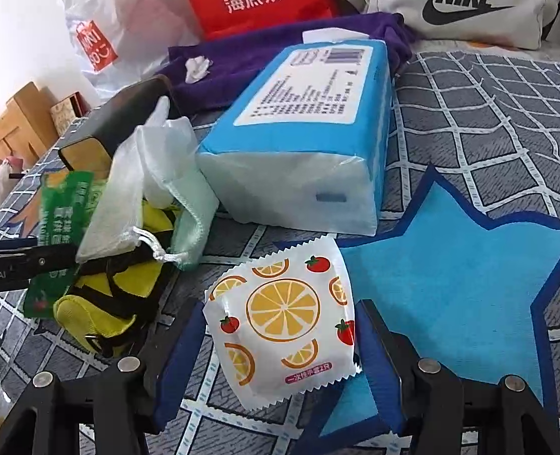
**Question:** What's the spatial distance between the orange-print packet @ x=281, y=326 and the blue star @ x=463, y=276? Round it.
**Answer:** about 8 centimeters

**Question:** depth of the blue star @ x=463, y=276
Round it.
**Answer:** about 12 centimeters

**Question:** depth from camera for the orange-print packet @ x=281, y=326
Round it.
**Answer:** about 11 centimeters

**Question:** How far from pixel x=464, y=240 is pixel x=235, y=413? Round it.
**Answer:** about 13 centimeters

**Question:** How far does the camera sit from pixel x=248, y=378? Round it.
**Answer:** about 11 centimeters

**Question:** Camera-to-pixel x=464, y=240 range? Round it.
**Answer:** about 13 centimeters

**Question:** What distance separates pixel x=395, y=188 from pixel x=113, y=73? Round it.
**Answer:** about 53 centimeters

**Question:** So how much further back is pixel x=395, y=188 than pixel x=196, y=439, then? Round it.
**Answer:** about 7 centimeters

